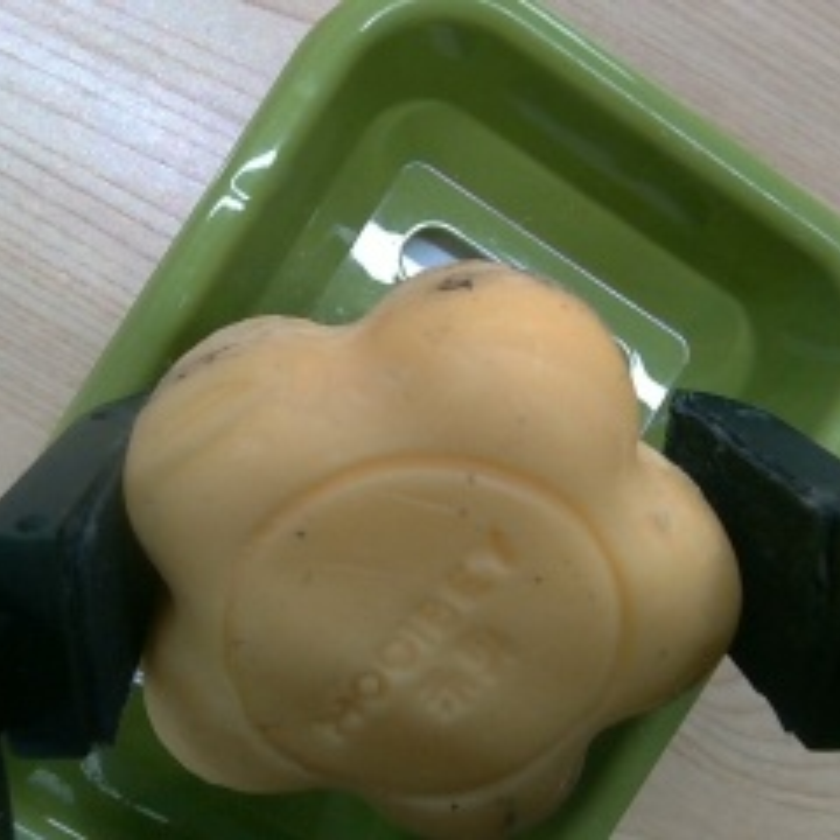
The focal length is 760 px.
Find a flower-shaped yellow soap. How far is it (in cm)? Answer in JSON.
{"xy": [442, 558], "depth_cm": 6.3}
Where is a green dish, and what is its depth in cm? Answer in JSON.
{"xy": [456, 134], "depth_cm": 11.9}
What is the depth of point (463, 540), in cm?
6.2
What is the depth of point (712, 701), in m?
0.141
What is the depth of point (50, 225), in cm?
12.7
